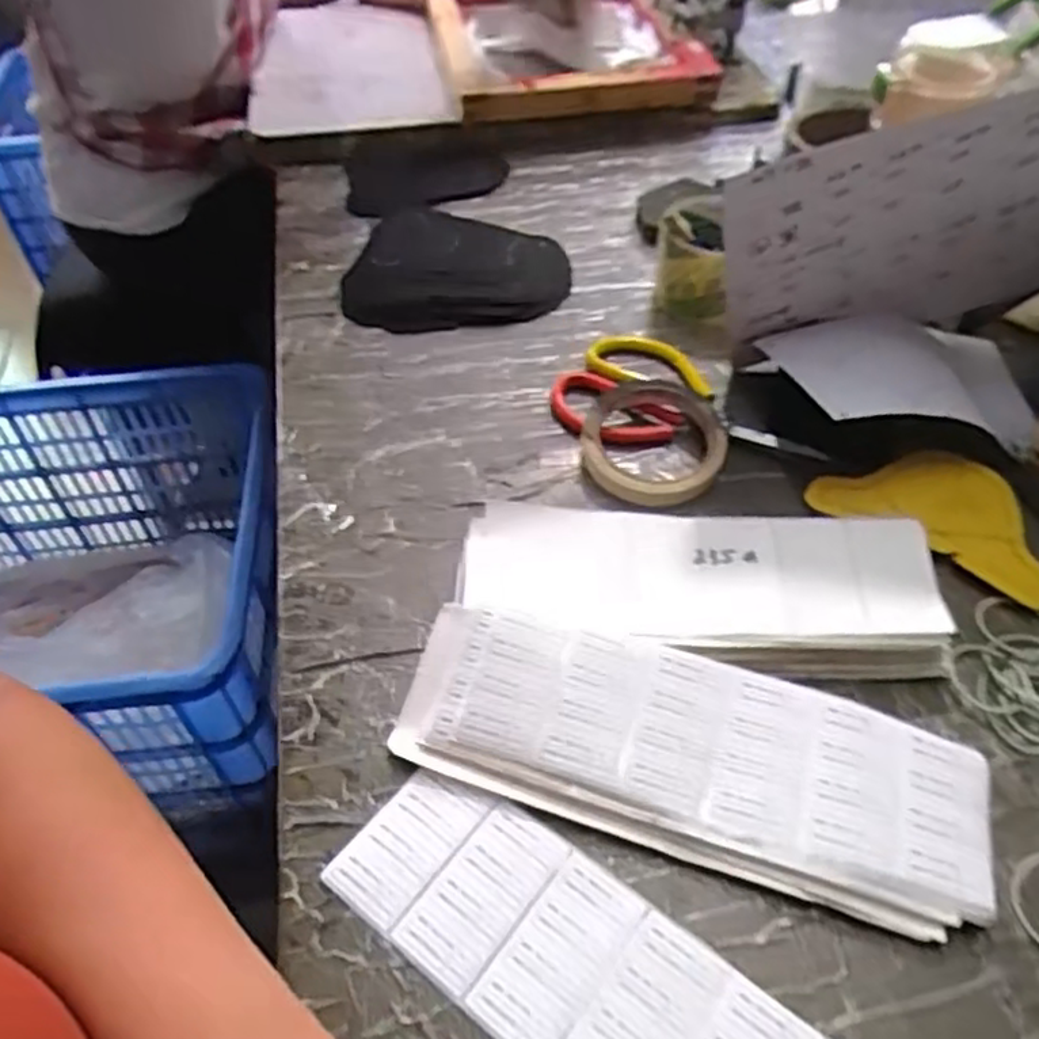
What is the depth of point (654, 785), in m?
0.41
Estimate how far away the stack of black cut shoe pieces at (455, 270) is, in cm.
73.0
